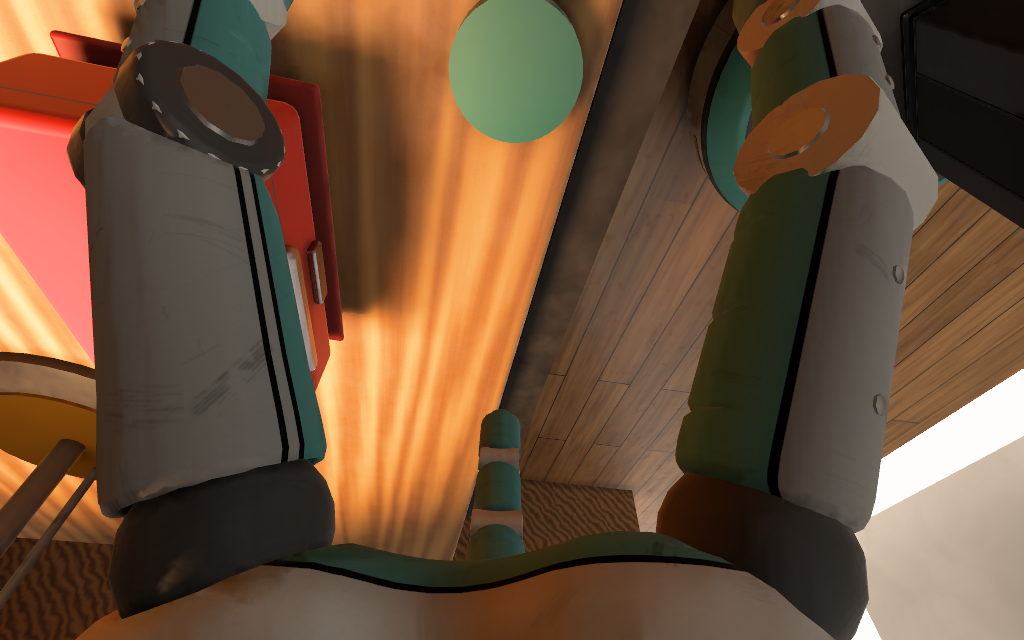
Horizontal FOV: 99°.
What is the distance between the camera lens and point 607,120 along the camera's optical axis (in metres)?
0.424

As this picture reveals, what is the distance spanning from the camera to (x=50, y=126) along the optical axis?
0.233m

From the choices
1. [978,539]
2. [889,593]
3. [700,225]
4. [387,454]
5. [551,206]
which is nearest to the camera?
[551,206]

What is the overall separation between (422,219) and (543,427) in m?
1.749

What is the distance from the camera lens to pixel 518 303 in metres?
0.522

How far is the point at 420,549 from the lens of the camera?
1.095 meters

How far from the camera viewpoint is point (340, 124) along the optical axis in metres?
0.380

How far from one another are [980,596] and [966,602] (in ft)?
0.268

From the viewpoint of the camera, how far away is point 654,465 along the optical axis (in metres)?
2.307

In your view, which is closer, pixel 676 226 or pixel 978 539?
pixel 676 226

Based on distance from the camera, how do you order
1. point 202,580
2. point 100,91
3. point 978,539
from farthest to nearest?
point 978,539 → point 100,91 → point 202,580

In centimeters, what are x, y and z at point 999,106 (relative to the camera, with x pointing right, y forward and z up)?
(70.5, 63.5, 30.9)

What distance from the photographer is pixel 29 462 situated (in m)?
0.733

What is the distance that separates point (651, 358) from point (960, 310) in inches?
41.33

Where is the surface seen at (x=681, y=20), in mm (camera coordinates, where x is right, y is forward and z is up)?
(142, 367, 251)

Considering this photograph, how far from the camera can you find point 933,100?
2.493ft

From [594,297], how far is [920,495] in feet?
8.135

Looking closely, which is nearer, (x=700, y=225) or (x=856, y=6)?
(x=856, y=6)

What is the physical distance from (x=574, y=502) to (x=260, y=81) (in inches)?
101.20

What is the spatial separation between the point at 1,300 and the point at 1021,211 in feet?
4.676

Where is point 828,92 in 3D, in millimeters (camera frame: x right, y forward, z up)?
(40, 56, 29)

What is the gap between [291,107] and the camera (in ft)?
0.988

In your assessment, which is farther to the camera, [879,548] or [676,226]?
[879,548]
